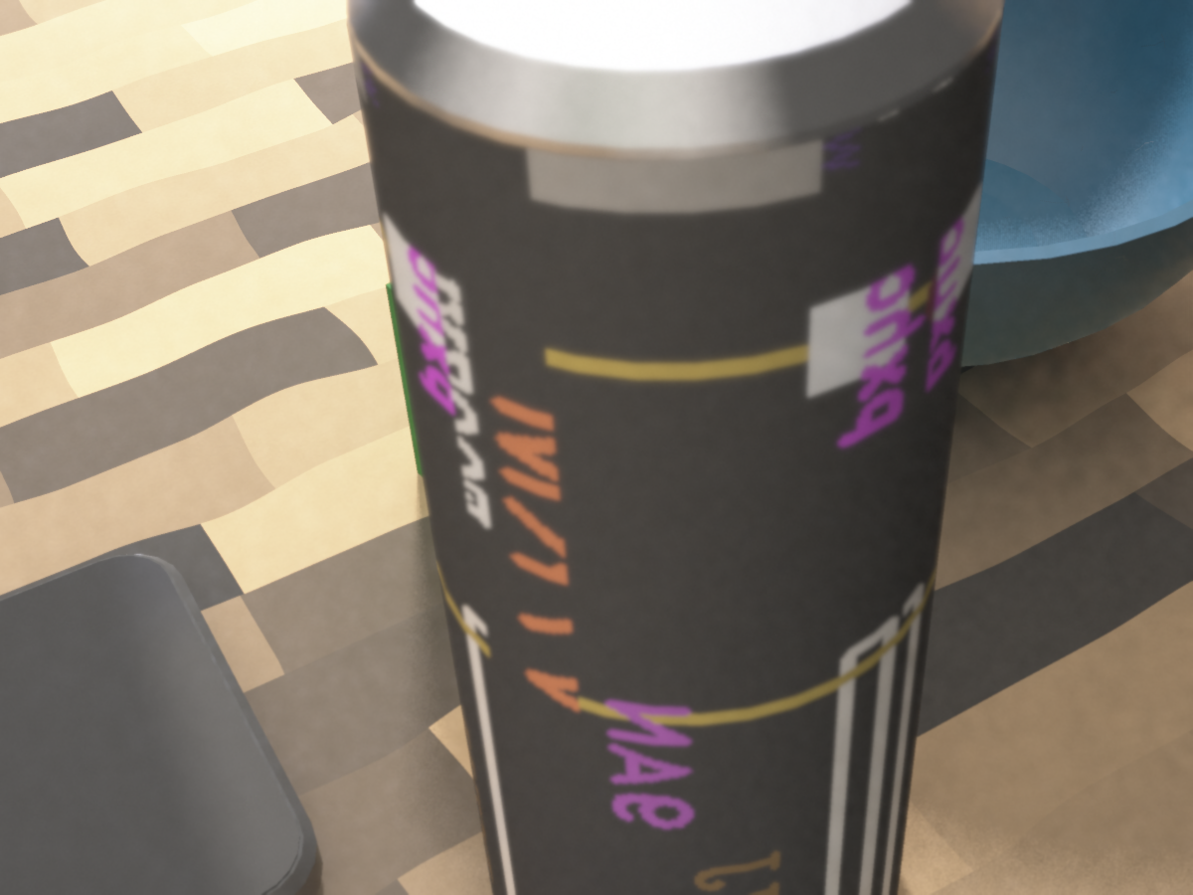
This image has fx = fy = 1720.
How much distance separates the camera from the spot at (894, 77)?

about 124 millimetres

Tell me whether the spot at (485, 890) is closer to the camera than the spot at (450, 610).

no

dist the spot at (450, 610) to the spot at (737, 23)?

about 75 millimetres

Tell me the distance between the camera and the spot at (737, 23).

about 125 millimetres

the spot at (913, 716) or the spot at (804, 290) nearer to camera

the spot at (804, 290)

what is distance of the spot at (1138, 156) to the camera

about 318 millimetres

